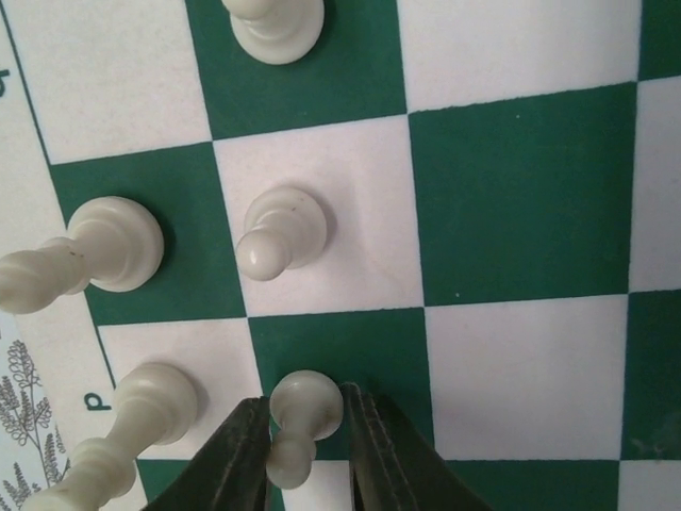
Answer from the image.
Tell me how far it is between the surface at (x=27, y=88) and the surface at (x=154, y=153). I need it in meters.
0.029 m
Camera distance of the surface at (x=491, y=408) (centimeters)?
9.7 cm
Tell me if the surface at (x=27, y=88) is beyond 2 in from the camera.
yes
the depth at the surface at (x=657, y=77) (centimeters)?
7.7 cm
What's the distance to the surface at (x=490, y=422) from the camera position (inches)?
3.9 in
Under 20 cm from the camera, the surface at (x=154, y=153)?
yes
